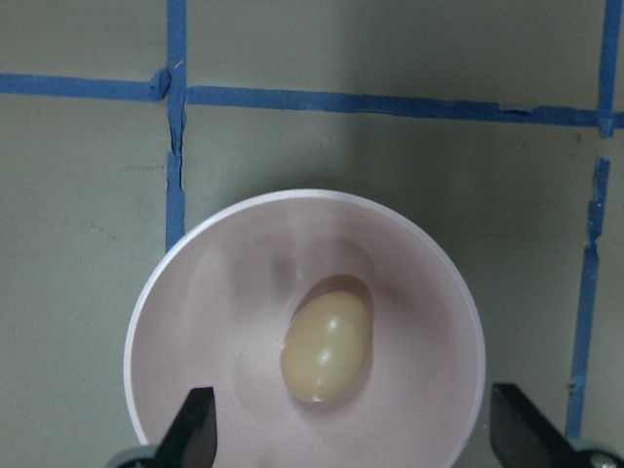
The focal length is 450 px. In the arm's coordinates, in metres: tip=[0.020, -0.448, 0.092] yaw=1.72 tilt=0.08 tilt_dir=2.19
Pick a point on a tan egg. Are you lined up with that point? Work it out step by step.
Tan egg: at (326, 353)
Where the gripper would land: (332, 344)
Offset right in the picture ≈ -0.004 m
Offset up in the picture ≈ -0.004 m
Picture right, in the arm's axes = (cos(yaw), sin(yaw)) = (cos(1.72), sin(1.72)) = (-0.149, 0.989)
Picture up, in the arm's axes = (-sin(yaw), cos(yaw)) = (-0.989, -0.149)
Move = offset right × picture right + offset up × picture up = -0.004 × (-0.149, 0.989) + (-0.004) × (-0.989, -0.149) = (0.005, -0.003) m
Target = tip + move = (0.020, -0.448) + (0.005, -0.003) = (0.025, -0.451) m
Length of the move = √(0.005² + (-0.003)²) = 0.006 m
Lined up (within 0.02 m)? 0.006 < 0.02, so yes
